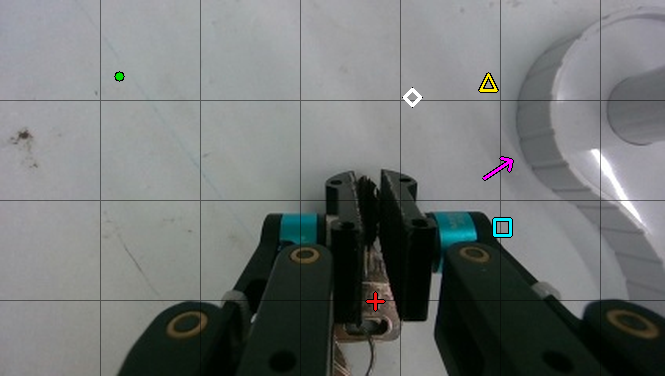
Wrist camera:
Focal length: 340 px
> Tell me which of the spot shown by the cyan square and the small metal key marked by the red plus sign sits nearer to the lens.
small metal key marked by the red plus sign
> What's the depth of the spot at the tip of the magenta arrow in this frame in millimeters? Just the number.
110
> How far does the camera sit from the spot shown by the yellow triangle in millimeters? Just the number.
109
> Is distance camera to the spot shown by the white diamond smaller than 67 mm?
no
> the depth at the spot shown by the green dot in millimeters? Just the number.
107
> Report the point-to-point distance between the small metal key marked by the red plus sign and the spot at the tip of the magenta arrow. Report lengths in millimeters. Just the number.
65
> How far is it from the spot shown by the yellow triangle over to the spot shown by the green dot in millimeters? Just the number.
118
